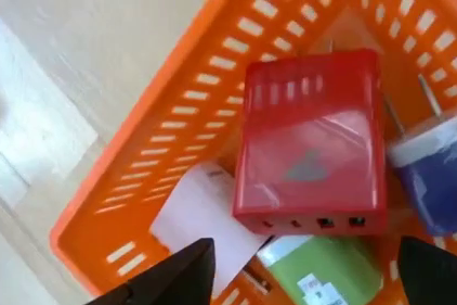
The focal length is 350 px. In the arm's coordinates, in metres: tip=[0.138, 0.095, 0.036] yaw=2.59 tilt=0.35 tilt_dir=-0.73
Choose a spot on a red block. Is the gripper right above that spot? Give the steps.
Red block: at (310, 141)
Going straight down, the gripper lands at: (339, 206)
Error right in the picture ≈ -0.001 m
Error up in the picture ≈ 0.034 m
Picture right, in the arm's axes = (cos(yaw), sin(yaw)) = (cos(2.59), sin(2.59)) = (-0.852, 0.524)
Picture up, in the arm's axes = (-sin(yaw), cos(yaw)) = (-0.524, -0.852)
Move = error right · picture right + error up · picture up = -0.001 · (-0.852, 0.524) + 0.034 · (-0.524, -0.852) = (-0.017, -0.029) m
Goal = tip + move = (0.138, 0.095) + (-0.017, -0.029) = (0.121, 0.066) m
Distance to move = √((-0.017)² + (-0.029)²) = 0.034 m
Lined up (within 0.02 m)? 0.034 ≥ 0.02, so no
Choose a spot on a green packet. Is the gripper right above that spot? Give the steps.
Green packet: at (320, 276)
Going straight down, the gripper lands at: (339, 206)
Error right in the picture ≈ -0.002 m
Error up in the picture ≈ -0.019 m
Picture right, in the arm's axes = (cos(yaw), sin(yaw)) = (cos(2.59), sin(2.59)) = (-0.852, 0.524)
Picture up, in the arm's axes = (-sin(yaw), cos(yaw)) = (-0.524, -0.852)
Move = error right · picture right + error up · picture up = -0.002 · (-0.852, 0.524) + (-0.019) · (-0.524, -0.852) = (0.012, 0.015) m
Goal = tip + move = (0.138, 0.095) + (0.012, 0.015) = (0.150, 0.110) m
Distance to move = √(0.012² + 0.015²) = 0.019 m
Lined up (within 0.02 m)? 0.019 < 0.02, so yes
